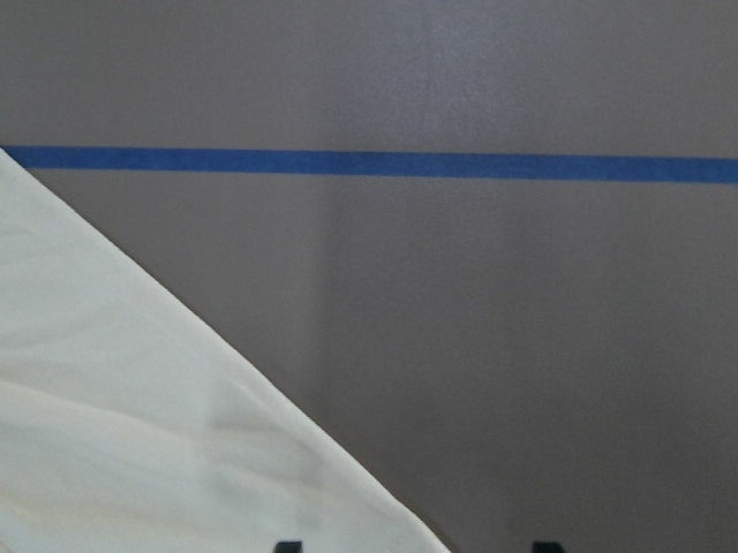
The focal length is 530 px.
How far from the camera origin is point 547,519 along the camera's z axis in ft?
0.581

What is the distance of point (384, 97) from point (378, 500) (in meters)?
0.153

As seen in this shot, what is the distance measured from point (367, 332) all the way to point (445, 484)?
0.193 ft

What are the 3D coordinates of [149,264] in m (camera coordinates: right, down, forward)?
(-0.087, -0.004, 0.211)

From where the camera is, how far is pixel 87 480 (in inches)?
7.56

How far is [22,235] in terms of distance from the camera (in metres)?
0.217

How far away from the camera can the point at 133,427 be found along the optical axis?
195 millimetres

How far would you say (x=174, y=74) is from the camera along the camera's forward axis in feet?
0.751

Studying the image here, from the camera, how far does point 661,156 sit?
7.91 inches

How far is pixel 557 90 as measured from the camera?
0.211 metres

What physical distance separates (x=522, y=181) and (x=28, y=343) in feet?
0.660

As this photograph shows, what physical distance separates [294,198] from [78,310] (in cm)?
9.4

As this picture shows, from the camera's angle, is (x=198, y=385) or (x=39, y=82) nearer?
(x=198, y=385)

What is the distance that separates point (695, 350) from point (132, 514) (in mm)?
205

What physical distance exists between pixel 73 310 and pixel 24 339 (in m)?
0.022

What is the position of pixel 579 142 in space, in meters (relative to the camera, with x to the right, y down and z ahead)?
(0.080, -0.051, 0.205)

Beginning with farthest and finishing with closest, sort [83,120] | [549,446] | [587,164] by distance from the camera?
[83,120], [587,164], [549,446]

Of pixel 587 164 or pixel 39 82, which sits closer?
pixel 587 164

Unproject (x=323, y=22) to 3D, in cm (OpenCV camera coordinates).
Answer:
(-2.0, -10.8, 22.8)

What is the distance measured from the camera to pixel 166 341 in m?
0.201

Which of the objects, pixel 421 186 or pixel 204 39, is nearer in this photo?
pixel 421 186

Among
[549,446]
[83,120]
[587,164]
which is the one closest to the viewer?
[549,446]

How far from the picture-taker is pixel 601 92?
8.22 inches
